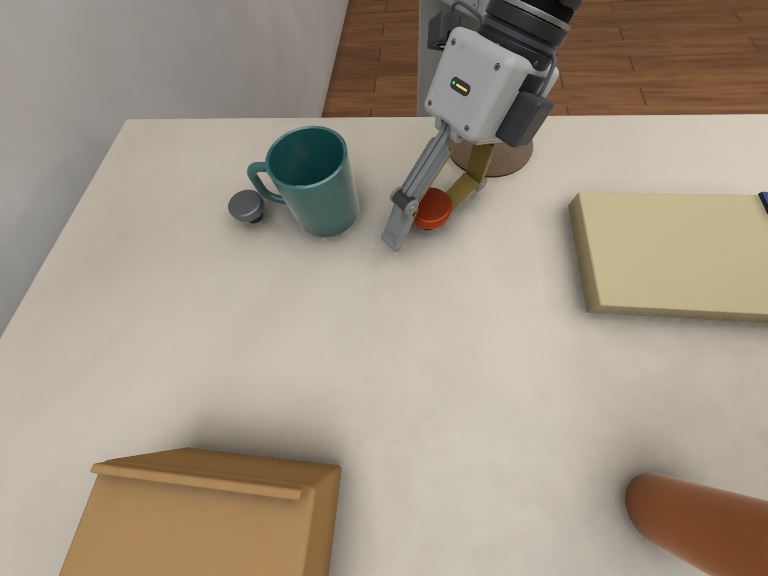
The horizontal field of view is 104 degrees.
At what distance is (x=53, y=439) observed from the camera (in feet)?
1.021

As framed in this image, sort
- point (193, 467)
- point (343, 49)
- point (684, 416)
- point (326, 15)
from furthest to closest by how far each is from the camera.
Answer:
point (343, 49) → point (326, 15) → point (684, 416) → point (193, 467)

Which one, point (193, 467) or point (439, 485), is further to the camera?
point (439, 485)

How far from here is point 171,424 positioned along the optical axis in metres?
0.308

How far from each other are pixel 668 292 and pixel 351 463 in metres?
0.349

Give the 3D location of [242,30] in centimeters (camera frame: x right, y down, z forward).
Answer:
(-42.6, -77.5, 90.1)

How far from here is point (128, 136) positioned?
0.484m

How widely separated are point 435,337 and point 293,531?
20.0cm

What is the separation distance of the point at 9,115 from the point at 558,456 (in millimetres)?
781

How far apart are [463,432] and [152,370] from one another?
1.109 feet

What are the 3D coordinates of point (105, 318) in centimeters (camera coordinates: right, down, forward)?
(-33.6, 3.7, 36.0)

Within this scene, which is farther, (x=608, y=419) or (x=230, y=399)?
(x=230, y=399)

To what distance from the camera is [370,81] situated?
1705mm

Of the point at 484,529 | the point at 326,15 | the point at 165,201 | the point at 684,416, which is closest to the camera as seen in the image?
the point at 484,529

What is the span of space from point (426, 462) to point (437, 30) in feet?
1.311

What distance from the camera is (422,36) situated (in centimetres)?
65.8

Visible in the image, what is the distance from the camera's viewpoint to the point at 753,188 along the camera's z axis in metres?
0.359

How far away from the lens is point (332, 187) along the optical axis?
30.3 centimetres

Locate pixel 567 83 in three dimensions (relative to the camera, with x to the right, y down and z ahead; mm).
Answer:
(966, -1077, 1575)

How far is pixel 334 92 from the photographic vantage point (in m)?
1.693

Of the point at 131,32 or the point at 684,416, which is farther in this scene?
the point at 131,32

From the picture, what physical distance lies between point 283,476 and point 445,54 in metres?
0.338

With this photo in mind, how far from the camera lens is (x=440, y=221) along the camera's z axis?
0.338 m
